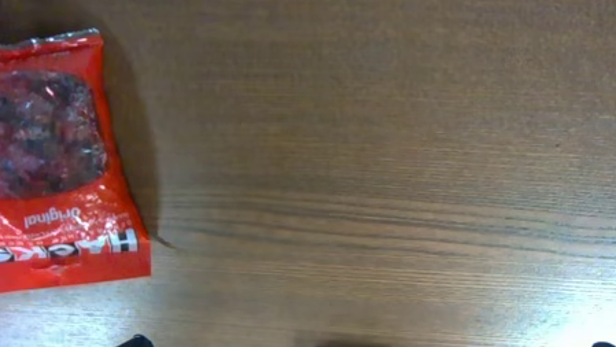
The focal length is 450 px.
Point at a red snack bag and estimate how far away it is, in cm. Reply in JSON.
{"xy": [54, 232], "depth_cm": 28.6}
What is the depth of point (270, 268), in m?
0.32
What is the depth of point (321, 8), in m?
0.28
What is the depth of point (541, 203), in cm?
29.5
